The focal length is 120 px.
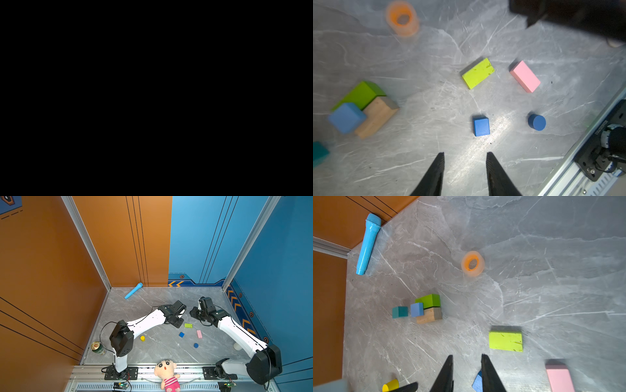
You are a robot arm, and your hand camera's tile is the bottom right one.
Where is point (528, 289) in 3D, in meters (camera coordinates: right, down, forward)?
(0.111, -0.009, 0.228)

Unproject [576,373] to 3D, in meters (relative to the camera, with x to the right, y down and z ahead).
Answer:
(0.166, 0.115, 0.188)

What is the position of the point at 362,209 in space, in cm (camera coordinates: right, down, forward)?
(-40.4, -29.9, 43.7)

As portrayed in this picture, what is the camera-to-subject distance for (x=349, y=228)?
508 millimetres

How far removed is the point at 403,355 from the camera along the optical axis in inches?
14.08

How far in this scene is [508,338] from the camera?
221mm

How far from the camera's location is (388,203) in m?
0.434

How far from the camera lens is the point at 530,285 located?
0.743ft

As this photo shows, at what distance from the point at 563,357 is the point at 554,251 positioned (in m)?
0.168

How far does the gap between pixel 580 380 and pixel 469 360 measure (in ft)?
0.615

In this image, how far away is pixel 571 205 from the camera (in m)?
0.210

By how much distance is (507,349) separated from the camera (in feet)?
0.721

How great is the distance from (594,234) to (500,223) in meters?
0.160

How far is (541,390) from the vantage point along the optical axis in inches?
8.07

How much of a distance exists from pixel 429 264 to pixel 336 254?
2.043 ft

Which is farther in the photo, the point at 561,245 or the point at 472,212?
the point at 472,212

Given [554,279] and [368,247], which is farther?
[368,247]

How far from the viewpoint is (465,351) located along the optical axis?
27.1cm

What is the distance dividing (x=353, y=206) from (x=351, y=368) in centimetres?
59.3

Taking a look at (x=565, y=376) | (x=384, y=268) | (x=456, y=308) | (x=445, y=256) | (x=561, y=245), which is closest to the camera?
(x=565, y=376)

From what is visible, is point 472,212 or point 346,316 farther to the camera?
point 346,316

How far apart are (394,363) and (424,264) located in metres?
0.302

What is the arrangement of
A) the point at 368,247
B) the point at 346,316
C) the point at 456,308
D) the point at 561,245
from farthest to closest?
the point at 346,316
the point at 368,247
the point at 456,308
the point at 561,245
